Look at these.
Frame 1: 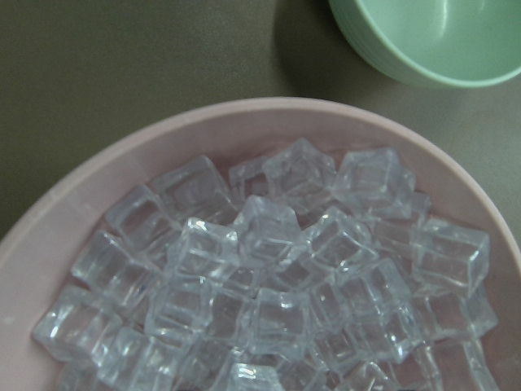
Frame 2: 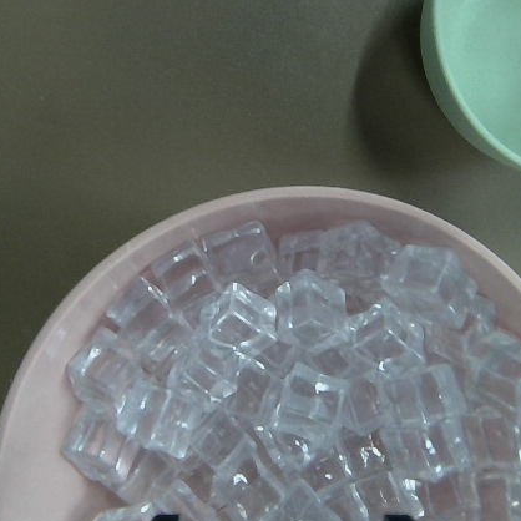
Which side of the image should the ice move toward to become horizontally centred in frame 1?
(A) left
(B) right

B

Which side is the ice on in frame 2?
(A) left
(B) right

B

